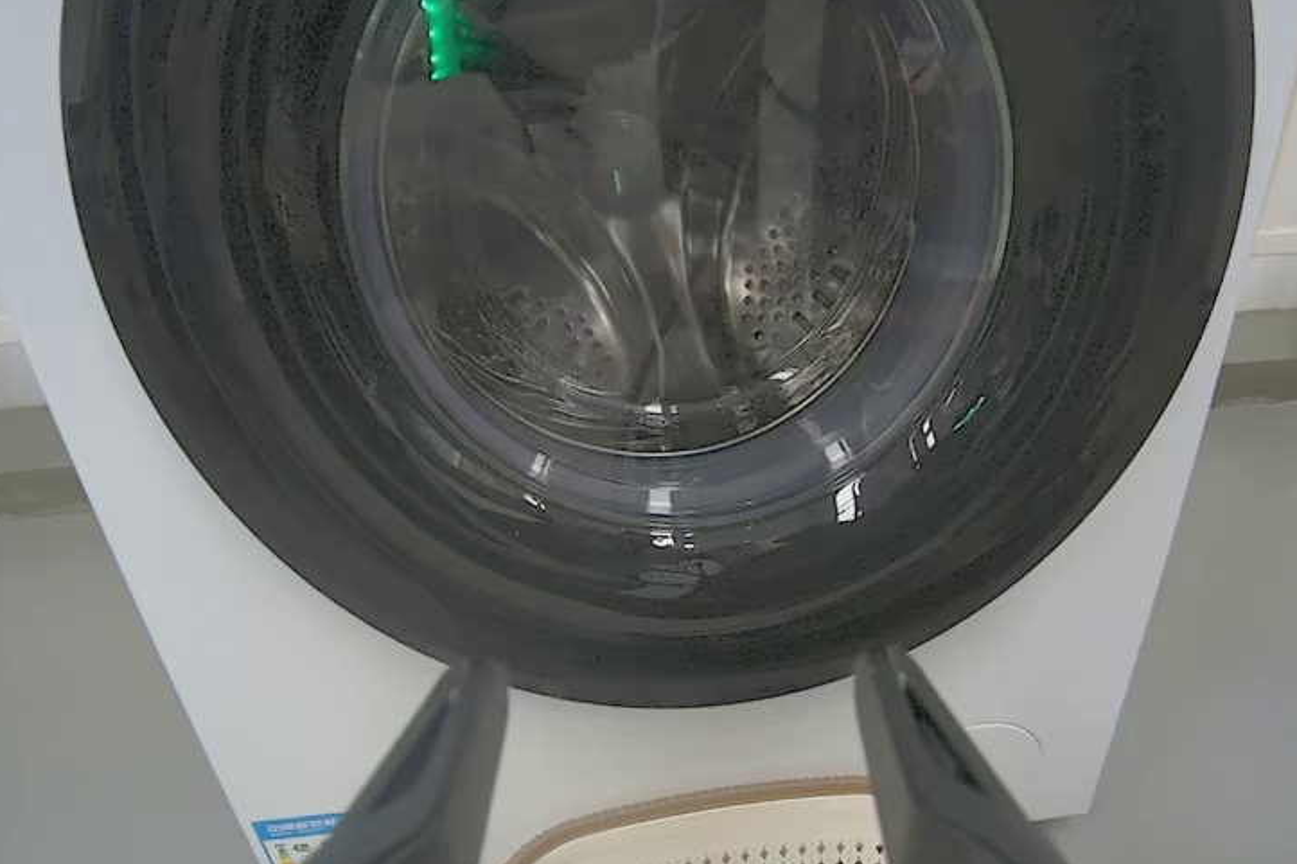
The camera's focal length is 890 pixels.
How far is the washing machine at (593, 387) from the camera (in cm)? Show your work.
Real span ~ 57.2 cm
Edge pixels: (44, 387), (1211, 387)
Span in the image = 1211 - 44 = 1167 px
Distance from the camera = focal length * real span / span in the image = 890 * 57.2 / 1167 = 43.6 cm
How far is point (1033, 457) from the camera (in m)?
0.434
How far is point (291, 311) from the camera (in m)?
0.374
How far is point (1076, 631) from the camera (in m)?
0.555
